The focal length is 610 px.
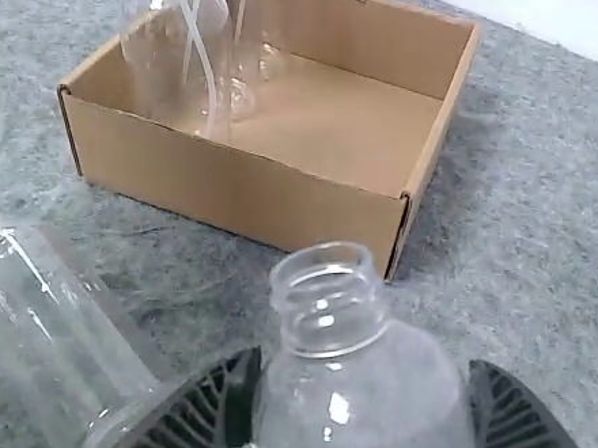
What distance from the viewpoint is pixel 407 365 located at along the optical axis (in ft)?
0.385

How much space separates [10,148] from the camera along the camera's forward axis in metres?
0.300

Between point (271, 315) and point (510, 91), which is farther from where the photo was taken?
point (510, 91)

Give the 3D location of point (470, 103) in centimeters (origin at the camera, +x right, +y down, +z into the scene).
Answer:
(10.2, -7.1, 35.9)

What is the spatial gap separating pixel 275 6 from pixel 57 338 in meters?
0.224

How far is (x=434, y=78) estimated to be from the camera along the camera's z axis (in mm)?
349

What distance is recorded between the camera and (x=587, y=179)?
0.318m

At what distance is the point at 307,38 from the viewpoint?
1.199 feet

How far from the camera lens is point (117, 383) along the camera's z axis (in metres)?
0.223

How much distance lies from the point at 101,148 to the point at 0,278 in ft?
0.213

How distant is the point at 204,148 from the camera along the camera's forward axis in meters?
0.241

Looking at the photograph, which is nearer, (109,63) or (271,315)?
(271,315)

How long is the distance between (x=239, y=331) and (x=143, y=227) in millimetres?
68

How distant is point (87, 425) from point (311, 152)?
0.545 ft

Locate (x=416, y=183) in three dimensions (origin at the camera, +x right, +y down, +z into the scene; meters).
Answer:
(0.044, -0.015, 0.228)

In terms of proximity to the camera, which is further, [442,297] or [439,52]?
[439,52]

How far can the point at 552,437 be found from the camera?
0.094 meters
